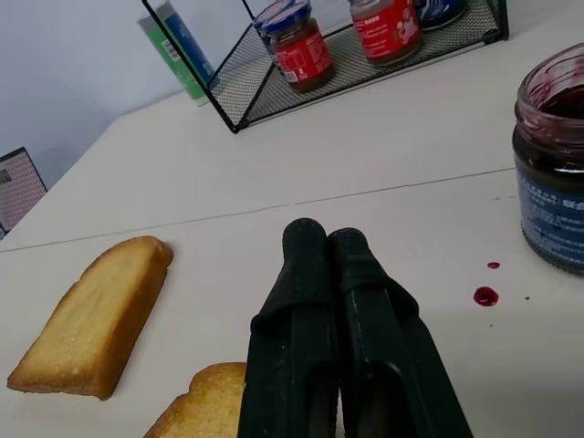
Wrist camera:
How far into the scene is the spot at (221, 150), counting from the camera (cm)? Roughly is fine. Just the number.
42

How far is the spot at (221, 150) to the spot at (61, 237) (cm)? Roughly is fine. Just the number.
26

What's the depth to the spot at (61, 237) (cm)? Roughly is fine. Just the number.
48

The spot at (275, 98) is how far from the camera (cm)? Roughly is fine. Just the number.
44

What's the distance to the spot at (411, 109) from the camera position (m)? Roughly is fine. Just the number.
0.30

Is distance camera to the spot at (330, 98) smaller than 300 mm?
No

